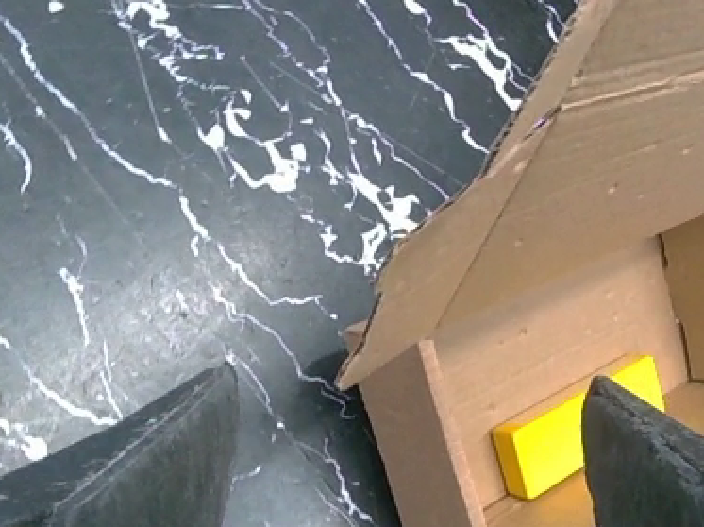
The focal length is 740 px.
The paper box at <603, 246> — how far ahead of the fingertips along the approach axis? Write numbers in words. Answer: Four inches
Would moving the gripper 1 inch in its pointing direction leave it still before the yellow block? Yes or no? Answer: Yes
left or right for the paper box at <603, 246> Answer: Right
Tell me if the yellow block is further right than the fingers. Yes or no? Answer: Yes
